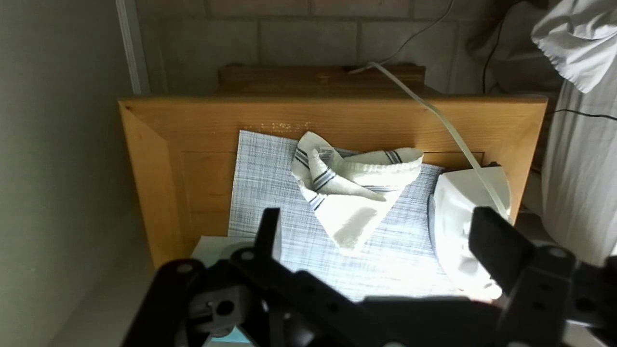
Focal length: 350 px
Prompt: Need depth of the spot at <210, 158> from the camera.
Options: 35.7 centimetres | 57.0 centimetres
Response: 57.0 centimetres

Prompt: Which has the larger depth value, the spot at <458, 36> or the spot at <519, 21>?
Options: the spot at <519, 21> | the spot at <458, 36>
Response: the spot at <458, 36>

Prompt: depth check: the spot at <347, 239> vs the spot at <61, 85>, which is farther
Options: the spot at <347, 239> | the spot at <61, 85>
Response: the spot at <61, 85>

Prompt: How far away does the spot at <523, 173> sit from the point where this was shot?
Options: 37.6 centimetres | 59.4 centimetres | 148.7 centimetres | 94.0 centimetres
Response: 59.4 centimetres

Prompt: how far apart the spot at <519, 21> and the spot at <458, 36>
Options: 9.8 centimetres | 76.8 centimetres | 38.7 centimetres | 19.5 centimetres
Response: 19.5 centimetres

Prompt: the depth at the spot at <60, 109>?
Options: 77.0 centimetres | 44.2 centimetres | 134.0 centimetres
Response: 77.0 centimetres

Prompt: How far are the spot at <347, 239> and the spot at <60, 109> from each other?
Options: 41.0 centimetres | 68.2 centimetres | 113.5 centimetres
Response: 68.2 centimetres

